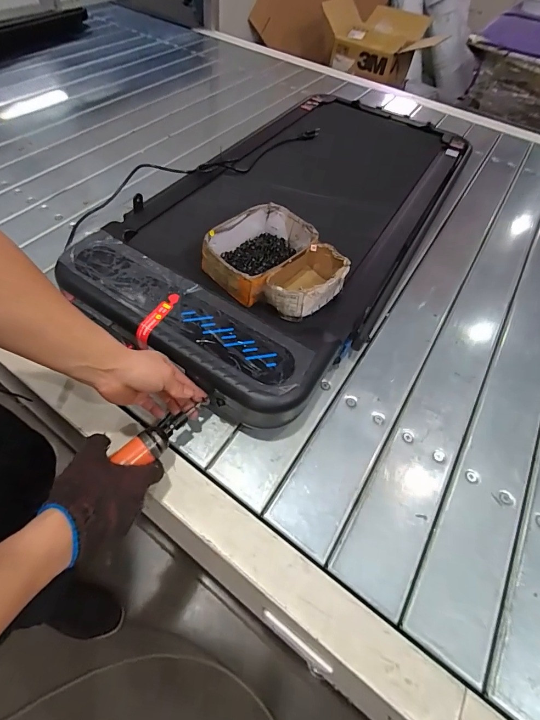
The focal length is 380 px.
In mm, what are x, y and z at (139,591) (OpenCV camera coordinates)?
(-376, 632, 1144)

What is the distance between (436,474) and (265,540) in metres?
0.274

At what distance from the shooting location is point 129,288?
23.34 inches

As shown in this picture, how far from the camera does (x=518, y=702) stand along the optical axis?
49.3 cm

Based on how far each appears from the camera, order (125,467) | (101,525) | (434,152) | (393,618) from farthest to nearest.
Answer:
(434,152), (393,618), (125,467), (101,525)

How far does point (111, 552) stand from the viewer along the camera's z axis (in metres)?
1.177

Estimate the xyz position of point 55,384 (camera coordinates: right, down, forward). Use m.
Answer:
(-0.355, 0.031, 0.610)

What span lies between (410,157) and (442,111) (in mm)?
520

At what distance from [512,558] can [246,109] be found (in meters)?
1.443

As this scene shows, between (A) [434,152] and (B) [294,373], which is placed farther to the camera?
(A) [434,152]

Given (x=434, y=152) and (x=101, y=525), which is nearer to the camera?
(x=101, y=525)

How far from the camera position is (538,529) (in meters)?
0.588

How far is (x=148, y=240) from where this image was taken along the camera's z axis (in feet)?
2.740

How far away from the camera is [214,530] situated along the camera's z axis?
0.533 meters

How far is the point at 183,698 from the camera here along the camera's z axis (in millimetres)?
1022

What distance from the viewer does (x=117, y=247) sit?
24.94 inches

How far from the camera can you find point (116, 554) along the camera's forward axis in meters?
1.176

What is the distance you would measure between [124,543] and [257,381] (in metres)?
0.935

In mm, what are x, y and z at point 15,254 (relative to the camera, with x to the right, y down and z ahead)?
(-255, -109, 351)

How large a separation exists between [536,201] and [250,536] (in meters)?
1.418

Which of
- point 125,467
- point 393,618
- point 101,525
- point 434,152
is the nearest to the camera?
point 101,525

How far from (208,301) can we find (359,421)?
12.35 inches

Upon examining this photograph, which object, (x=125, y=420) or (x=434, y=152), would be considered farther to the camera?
(x=434, y=152)
